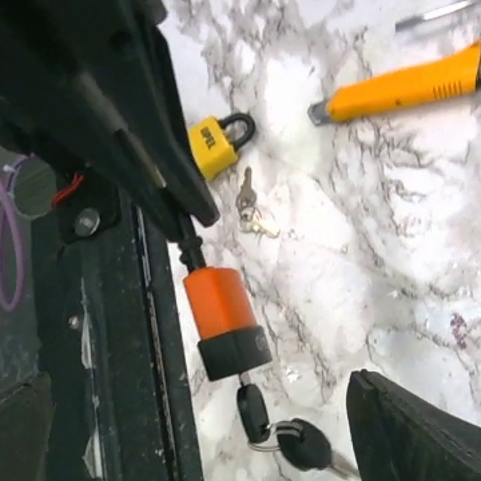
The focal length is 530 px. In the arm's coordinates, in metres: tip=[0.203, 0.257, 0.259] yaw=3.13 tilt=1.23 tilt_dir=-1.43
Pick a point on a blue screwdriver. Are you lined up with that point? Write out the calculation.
Blue screwdriver: at (416, 19)
Where the gripper would land if lowered vertically: (269, 412)
Error right in the picture ~ 0.081 m
Error up in the picture ~ 0.329 m
Picture right, in the arm's axes = (cos(yaw), sin(yaw)) = (cos(3.13), sin(3.13)) = (-1.000, 0.012)
Picture up, in the arm's axes = (-sin(yaw), cos(yaw)) = (-0.012, -1.000)
Move = error right * picture right + error up * picture up = 0.081 * (-1.000, 0.012) + 0.329 * (-0.012, -1.000) = (-0.085, -0.328) m
Goal = tip + move = (0.203, 0.257) + (-0.085, -0.328) = (0.118, -0.071) m
Length of the move = sqrt((-0.085)**2 + (-0.328)**2) = 0.339 m
Lined up (within 0.02 m)? 0.339 >= 0.02, so no
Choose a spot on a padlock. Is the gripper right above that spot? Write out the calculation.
Padlock: at (214, 151)
Where the gripper would land if lowered vertically: (269, 412)
Error right in the picture ~ -0.094 m
Error up in the picture ~ 0.251 m
Picture right, in the arm's axes = (cos(yaw), sin(yaw)) = (cos(3.13), sin(3.13)) = (-1.000, 0.012)
Picture up, in the arm's axes = (-sin(yaw), cos(yaw)) = (-0.012, -1.000)
Move = error right * picture right + error up * picture up = -0.094 * (-1.000, 0.012) + 0.251 * (-0.012, -1.000) = (0.091, -0.252) m
Goal = tip + move = (0.203, 0.257) + (0.091, -0.252) = (0.294, 0.005) m
Length of the move = sqrt(0.091**2 + (-0.252)**2) = 0.268 m
Lined up (within 0.02 m)? 0.268 >= 0.02, so no
